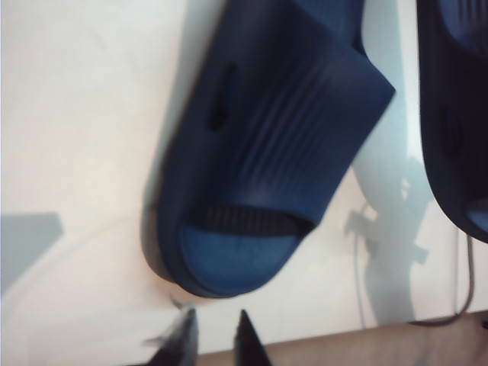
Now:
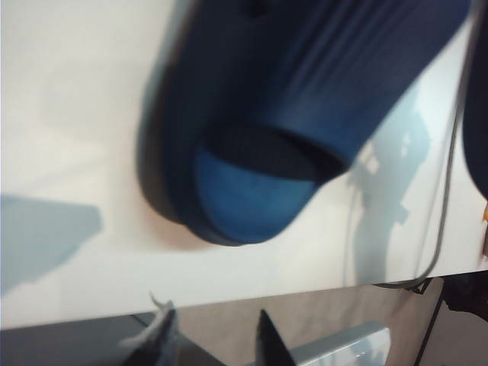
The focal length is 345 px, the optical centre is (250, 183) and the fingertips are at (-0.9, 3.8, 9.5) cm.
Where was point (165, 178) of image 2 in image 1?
[159, 249]
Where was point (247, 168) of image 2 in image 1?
[230, 234]
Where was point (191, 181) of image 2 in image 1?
[177, 251]
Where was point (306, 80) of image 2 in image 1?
[252, 170]
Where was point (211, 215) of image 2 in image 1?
[197, 275]
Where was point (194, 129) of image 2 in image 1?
[177, 212]
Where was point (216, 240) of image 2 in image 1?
[205, 295]
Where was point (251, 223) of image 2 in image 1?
[237, 278]
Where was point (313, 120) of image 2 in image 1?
[265, 195]
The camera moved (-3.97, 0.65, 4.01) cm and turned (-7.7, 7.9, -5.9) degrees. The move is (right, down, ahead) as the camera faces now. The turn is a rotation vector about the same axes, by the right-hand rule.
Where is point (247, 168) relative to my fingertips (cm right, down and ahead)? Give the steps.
In image 1: (230, 234)
Lens distortion: small
With the camera's turn undone = (230, 234) rotated by (7.7, -7.9, 5.9) degrees = (179, 183)
Disparity in x = 179 - 247 = -68 px
Pixels from centre = 179 - 250 = -71 px
Depth = (focal length * move right - pixels from centre * move ahead) / disparity = (345 * (-3.97) - (-71) * 4.01) / (-68) = (-1369.65 - (-284.71)) / (-68) = -1084.94 / (-68) = 16.0 cm
Right of the camera = (x - centre x) * depth / focal length = (247 - 250) * 16.0 / 345 = -0.1 cm
Down from the camera = (y - centre y) * depth / focal length = (168 - 183) * 16.0 / 345 = -0.7 cm
Offset = (right, down, depth) - fingertips = (-0.1, -0.7, 16.0) - (-0.9, 3.8, 9.5) = (0.8, -4.5, 6.5) cm
Would closing now pinch that exact spot? no
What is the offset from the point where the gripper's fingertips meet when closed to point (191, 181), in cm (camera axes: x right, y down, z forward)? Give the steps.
In image 1: (177, 251)
Lens distortion: small
With the camera's turn undone = (177, 251) rotated by (7.7, -7.9, 5.9) degrees = (123, 195)
Disparity in x = 123 - 191 = -68 px
Pixels from centre = 123 - 250 = -127 px
Depth = (focal length * move right - pixels from centre * move ahead) / disparity = (345 * (-3.97) - (-127) * 4.01) / (-68) = (-1369.65 - (-509.27)) / (-68) = -860.38 / (-68) = 12.7 cm
Right of the camera = (x - centre x) * depth / focal length = (191 - 250) * 12.7 / 345 = -2.2 cm
Down from the camera = (y - centre y) * depth / focal length = (181 - 183) * 12.7 / 345 = -0.1 cm
Offset = (right, down, depth) - fingertips = (-2.2, -0.1, 12.7) - (-0.9, 3.8, 9.5) = (-1.3, -3.9, 3.2) cm
Would closing now pinch that exact spot? no
